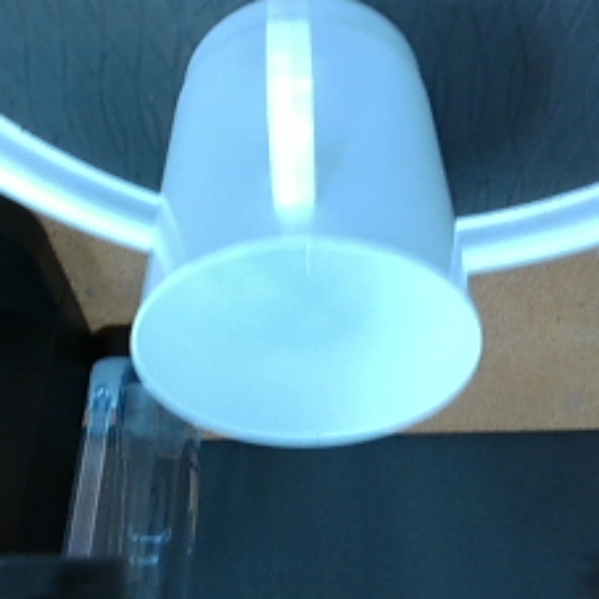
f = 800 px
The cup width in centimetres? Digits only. 6.4
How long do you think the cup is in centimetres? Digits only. 10.7
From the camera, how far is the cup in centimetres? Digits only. 21.3
